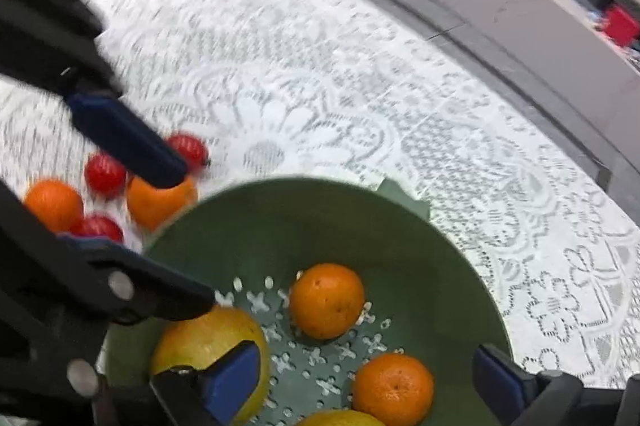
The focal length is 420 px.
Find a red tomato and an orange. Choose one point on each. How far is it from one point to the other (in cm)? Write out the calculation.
Red tomato: pixel (105, 176), depth ≈ 23.9 cm
Orange: pixel (394, 387), depth ≈ 22.5 cm
Difference across the image ≈ 22.7 cm
Depth difference = 23.9 − 22.5 = 1.4 cm
Straight-line distance = √(difference across the image² + depth difference²) = √(22.7² + 1.4²) = 22.7 cm
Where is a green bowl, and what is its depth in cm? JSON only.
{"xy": [247, 240], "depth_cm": 23.1}
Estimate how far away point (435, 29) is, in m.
1.384
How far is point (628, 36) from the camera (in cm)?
123.8
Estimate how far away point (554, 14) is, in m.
1.265
